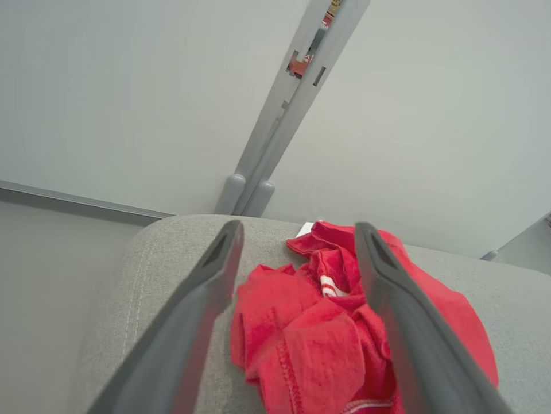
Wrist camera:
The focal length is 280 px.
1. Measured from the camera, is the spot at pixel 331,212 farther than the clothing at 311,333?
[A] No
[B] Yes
B
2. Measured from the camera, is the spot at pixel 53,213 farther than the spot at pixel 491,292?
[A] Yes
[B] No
A
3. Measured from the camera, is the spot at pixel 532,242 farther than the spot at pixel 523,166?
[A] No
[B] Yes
B
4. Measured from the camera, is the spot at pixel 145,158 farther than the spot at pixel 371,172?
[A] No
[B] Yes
A
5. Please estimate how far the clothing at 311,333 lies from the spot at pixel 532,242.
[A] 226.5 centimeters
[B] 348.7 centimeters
B
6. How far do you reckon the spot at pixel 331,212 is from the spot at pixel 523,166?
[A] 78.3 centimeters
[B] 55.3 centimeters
B
